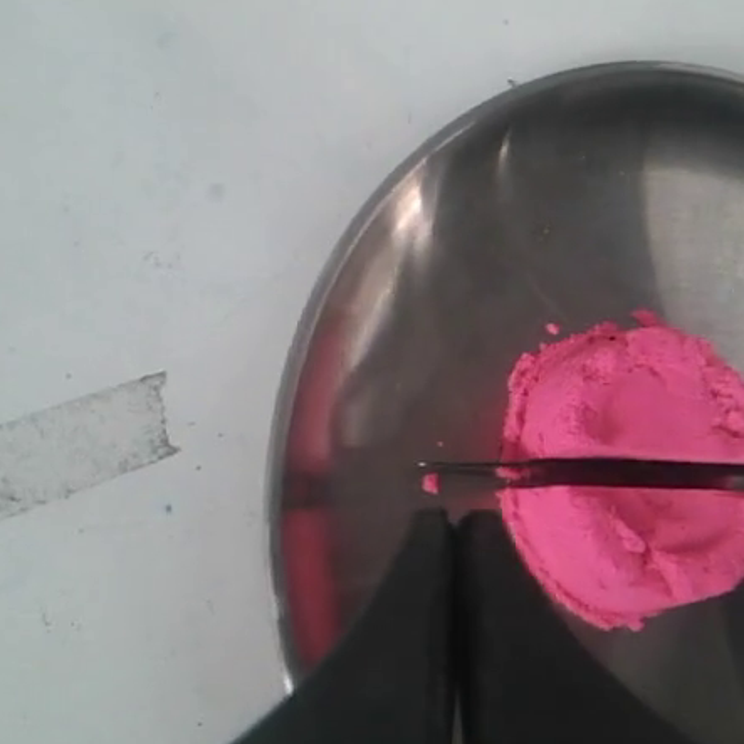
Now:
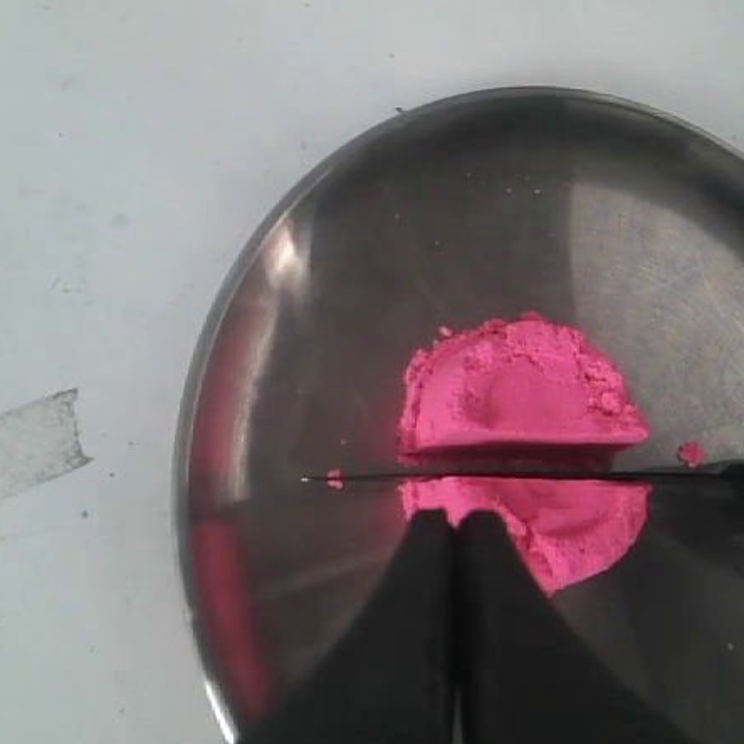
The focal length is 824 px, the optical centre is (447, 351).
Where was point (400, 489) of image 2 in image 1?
[498, 496]
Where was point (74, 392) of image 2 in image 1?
[162, 376]
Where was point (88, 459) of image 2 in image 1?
[174, 449]
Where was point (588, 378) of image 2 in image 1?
[714, 394]
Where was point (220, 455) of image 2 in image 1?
[316, 453]
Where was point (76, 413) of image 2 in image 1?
[164, 399]
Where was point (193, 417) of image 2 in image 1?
[291, 411]
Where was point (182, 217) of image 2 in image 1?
[280, 190]
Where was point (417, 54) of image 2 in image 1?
[532, 23]
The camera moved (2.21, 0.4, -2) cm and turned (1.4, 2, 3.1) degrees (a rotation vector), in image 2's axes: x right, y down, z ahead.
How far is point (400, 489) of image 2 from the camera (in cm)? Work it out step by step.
Match in image 1: (498, 496)
Lens distortion: small
Corrected for the turn = (498, 496) rotated by (-1.4, -2, -3.1) degrees = (478, 514)
Disparity in x = 478 − 400 = 78 px
Pixels from centre = 478 − 447 = 31 px
Depth = (focal length × move right − pixels from centre × move ahead) ÷ disparity = (824 × 2.21 − 31 × (-2)) ÷ 78 = (1821.04 − (-62)) ÷ 78 = 1883.04 ÷ 78 = 24.1 cm
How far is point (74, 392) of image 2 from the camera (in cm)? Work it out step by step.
Match in image 1: (162, 376)
Lens distortion: small
Corrected for the turn = (162, 376) rotated by (-1.4, -2, -3.1) degrees = (131, 413)
Disparity in x = 131 − 74 = 57 px
Pixels from centre = 131 − 447 = -316 px
Depth = (focal length × move right − pixels from centre × move ahead) ÷ disparity = (824 × 2.21 − (-316) × (-2)) ÷ 57 = (1821.04 − 632) ÷ 57 = 1189.04 ÷ 57 = 20.9 cm
